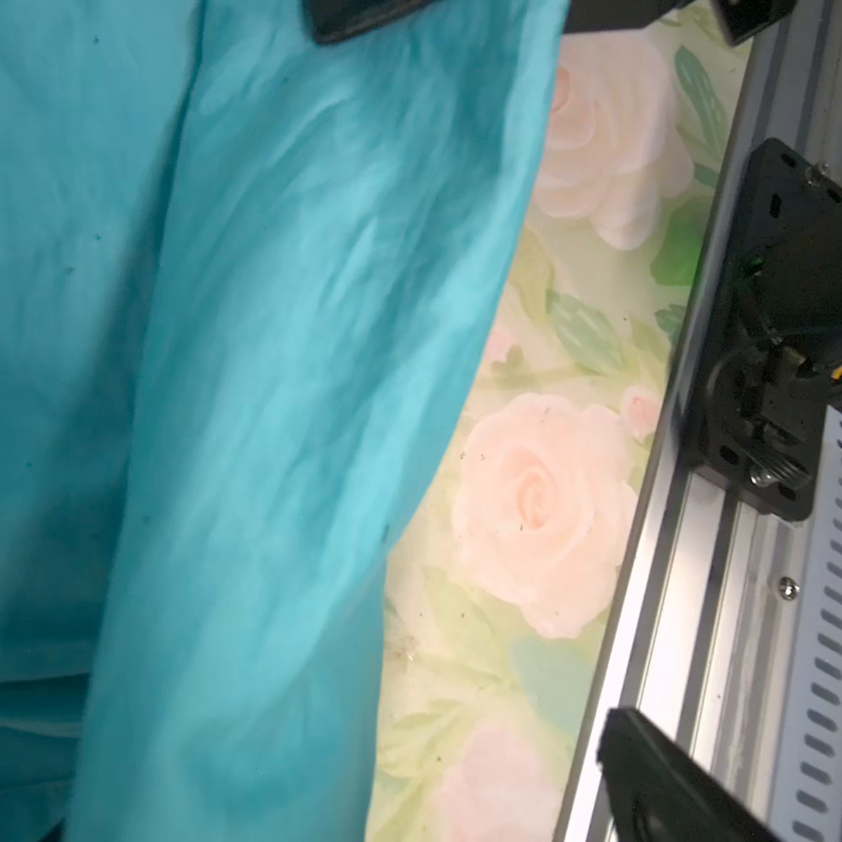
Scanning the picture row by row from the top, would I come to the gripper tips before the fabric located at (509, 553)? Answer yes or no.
no
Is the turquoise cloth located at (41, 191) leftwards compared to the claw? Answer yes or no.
yes
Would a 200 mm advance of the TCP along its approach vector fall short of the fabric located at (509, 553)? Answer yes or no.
no
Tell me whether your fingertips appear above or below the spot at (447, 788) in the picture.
above
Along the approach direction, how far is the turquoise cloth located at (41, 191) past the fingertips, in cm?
7.6 cm
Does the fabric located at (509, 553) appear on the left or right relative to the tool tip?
right
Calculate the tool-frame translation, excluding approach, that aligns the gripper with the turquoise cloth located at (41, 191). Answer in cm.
9.6 cm left, 8.7 cm up
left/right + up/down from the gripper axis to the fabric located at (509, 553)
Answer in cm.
4.1 cm right, 3.5 cm down
